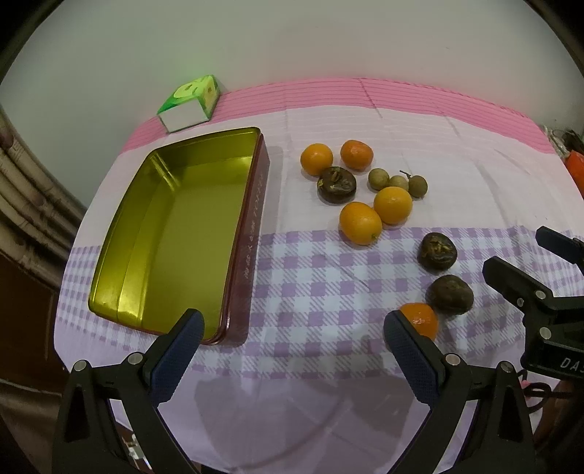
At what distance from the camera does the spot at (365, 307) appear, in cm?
About 18.8 cm.
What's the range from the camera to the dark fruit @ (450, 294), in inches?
About 6.0 in.
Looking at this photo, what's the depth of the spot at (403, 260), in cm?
About 20.2 cm.
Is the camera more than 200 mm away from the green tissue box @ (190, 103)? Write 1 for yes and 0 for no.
1
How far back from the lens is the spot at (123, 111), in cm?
About 40.4 cm.
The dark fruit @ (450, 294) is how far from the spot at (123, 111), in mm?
About 772 mm.
